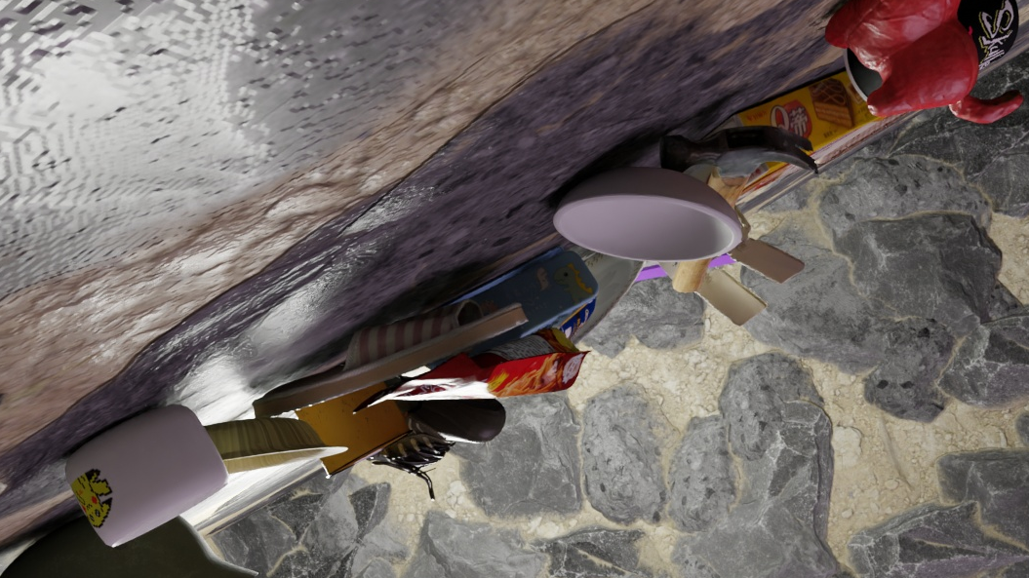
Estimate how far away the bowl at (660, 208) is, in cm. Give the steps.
Opposite edges: (554, 214), (743, 235)
Physical size ≈ 15.2 cm
Apparent size = √((743 - 554)² + (235 - 214)²) = 190 px
Focal length ≈ 890 px
Distance from the camera = focal length × physical size / apparent size = 890 × 15.2 / 190 = 71.2 cm
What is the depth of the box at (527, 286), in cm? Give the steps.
Opposite edges: (466, 351), (598, 285)
Physical size ≈ 15.8 cm
Apparent size = √((598 - 466)² + (351 - 285)²) = 148 px
Distance from the camera = focal length × physical size / apparent size = 890 × 15.8 / 148 = 95.0 cm
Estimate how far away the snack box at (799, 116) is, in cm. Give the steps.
Opposite edges: (743, 193), (872, 115)
Physical size ≈ 15.2 cm
Apparent size = √((872 - 743)² + (193 - 115)²) = 151 px
Distance from the camera = focal length × physical size / apparent size = 890 × 15.2 / 151 = 89.6 cm
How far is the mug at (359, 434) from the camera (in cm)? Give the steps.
Opposite edges: (321, 459), (406, 413)
Physical size ≈ 10.2 cm
Apparent size = √((406 - 321)² + (459 - 413)²) = 97 px
Distance from the camera = focal length × physical size / apparent size = 890 × 10.2 / 97 = 93.6 cm
